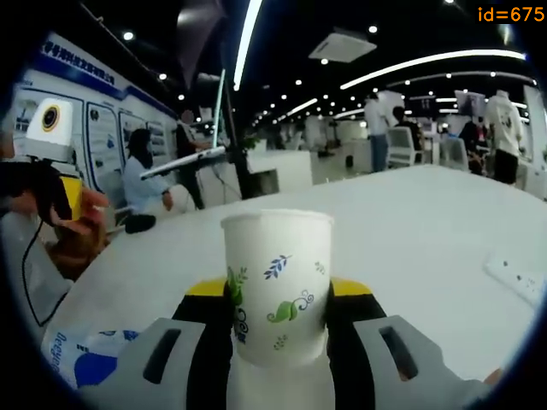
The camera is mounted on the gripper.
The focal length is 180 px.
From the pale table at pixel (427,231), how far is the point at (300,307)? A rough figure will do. 23 centimetres.
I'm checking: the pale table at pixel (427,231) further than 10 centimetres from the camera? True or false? True.
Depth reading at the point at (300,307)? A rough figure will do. 7 centimetres.
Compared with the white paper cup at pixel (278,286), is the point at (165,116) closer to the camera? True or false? False.
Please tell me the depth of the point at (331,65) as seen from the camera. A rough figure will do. 318 centimetres.
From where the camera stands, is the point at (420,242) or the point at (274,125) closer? The point at (420,242).
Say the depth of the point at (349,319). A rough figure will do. 6 centimetres.
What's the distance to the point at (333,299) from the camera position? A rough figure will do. 8 centimetres.
